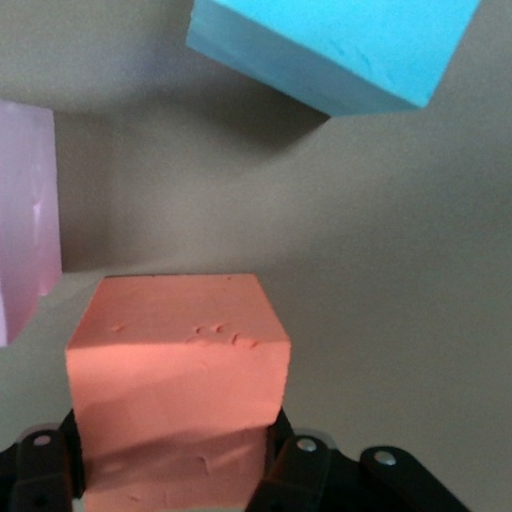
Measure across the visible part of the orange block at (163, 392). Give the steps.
Real size ≈ 6.0 cm
Edge pixels: (71, 396), (283, 389)
Size in the image = √((283 − 71)² + (396 − 389)²) = 212 px
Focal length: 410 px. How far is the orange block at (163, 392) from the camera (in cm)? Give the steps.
Depth = focal length × real size / size in the image = 410 × 6.0 / 212 = 11.6 cm
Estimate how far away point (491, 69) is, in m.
0.15
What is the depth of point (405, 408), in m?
0.20
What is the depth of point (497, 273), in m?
0.18
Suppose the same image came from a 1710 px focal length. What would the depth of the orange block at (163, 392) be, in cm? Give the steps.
Depth = focal length × real size / size in the image = 1710 × 6.0 / 212 = 48.4 cm
